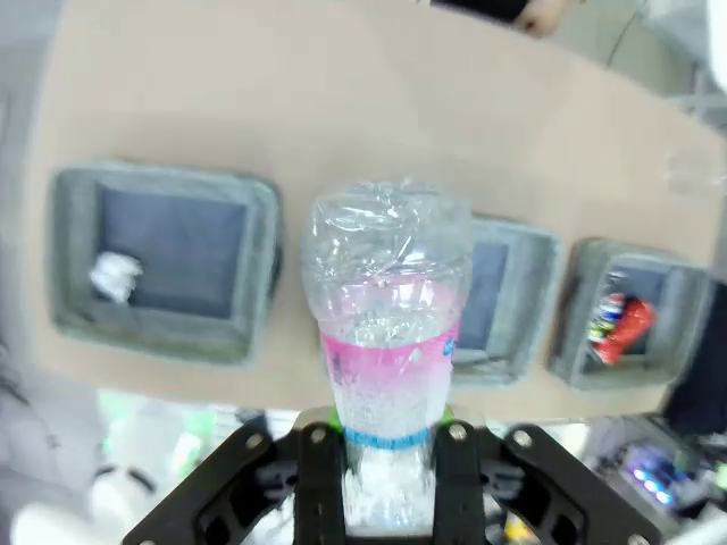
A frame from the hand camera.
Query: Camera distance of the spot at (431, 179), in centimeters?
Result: 51.7 centimeters
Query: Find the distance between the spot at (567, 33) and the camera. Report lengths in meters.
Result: 1.333 meters
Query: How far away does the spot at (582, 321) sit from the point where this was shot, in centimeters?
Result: 53.0 centimeters
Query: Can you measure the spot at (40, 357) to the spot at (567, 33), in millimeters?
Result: 1939 millimeters
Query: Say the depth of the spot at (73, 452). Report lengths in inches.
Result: 56.6 inches
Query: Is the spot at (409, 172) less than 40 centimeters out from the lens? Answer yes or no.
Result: No
